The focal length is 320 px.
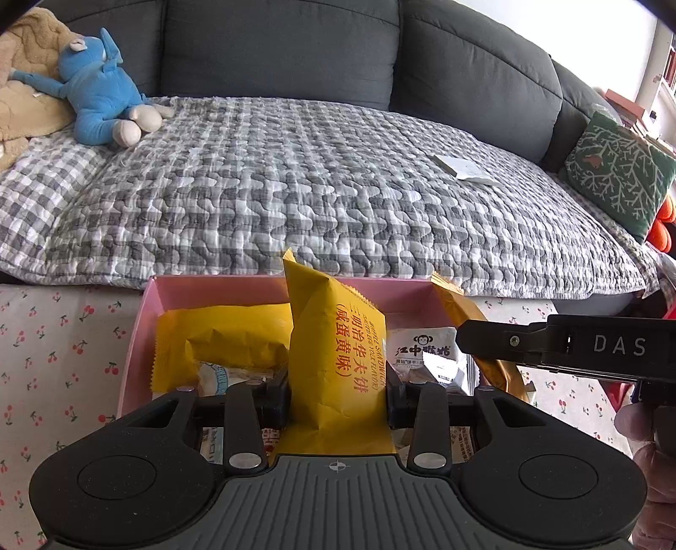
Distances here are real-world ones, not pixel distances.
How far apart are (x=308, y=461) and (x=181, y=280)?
207mm

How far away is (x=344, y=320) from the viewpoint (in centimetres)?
12.2

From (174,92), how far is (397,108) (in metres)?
0.544

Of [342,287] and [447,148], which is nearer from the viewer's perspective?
[342,287]

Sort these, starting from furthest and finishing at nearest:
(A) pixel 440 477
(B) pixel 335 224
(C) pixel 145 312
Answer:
(B) pixel 335 224 > (C) pixel 145 312 > (A) pixel 440 477

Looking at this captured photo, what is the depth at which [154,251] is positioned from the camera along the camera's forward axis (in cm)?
25.3

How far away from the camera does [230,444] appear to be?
2.60 inches

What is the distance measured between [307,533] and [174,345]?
0.597ft

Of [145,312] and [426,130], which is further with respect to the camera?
[426,130]

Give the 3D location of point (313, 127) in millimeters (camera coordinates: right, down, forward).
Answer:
(-42, -279, 482)

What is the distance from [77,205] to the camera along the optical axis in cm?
26.2

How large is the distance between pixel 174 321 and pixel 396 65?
79.1cm

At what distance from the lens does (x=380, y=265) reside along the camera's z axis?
11.93 inches

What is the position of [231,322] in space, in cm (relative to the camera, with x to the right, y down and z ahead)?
(-7.2, 2.0, 20.5)

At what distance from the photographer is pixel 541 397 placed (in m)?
0.269

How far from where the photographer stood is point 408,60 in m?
0.626

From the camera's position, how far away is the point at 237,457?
0.202ft

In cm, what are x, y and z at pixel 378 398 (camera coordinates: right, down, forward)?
(1.4, 3.8, 10.7)

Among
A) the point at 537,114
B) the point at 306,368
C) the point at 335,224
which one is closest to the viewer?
the point at 306,368

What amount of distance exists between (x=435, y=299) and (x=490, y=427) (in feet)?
0.714

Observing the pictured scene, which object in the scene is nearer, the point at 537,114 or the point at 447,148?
the point at 447,148

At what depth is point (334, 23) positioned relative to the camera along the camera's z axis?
1.726 feet

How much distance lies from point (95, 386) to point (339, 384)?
0.705 ft
